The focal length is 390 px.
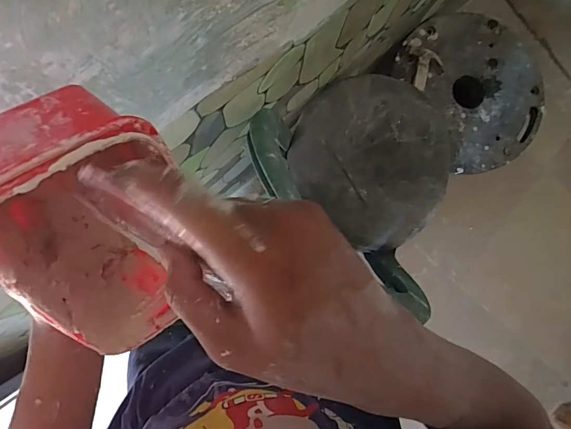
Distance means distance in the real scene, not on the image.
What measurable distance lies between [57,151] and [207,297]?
0.308 ft

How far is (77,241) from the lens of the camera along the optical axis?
29.4 cm

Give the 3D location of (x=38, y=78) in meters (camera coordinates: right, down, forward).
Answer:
(-0.159, -0.087, 0.250)

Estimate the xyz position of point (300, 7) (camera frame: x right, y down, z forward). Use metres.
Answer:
(0.018, -0.238, 0.448)

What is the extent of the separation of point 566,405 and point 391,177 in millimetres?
1478

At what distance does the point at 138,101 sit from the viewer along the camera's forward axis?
37.3 centimetres

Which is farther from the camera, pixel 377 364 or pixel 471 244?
pixel 471 244

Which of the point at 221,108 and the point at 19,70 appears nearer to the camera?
the point at 19,70

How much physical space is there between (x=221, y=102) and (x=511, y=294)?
1544 mm

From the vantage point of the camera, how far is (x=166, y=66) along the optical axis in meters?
0.36

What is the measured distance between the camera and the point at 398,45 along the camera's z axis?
113.7cm

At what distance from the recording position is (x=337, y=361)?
173 mm

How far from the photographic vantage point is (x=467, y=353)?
0.28 meters

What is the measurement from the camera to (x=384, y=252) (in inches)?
37.76

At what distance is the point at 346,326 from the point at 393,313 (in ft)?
0.13

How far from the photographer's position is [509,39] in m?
1.13

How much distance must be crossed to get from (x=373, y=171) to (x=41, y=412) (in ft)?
2.43

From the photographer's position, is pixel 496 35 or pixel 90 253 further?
pixel 496 35

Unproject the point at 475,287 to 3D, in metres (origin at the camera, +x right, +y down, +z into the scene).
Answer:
(0.747, 0.287, 1.531)

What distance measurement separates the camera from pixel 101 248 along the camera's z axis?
0.32 m

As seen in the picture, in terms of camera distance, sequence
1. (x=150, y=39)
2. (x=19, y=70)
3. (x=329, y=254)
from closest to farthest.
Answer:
(x=329, y=254)
(x=19, y=70)
(x=150, y=39)

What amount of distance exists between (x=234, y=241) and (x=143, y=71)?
0.803ft

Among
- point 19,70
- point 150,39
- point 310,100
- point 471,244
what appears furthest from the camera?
point 471,244
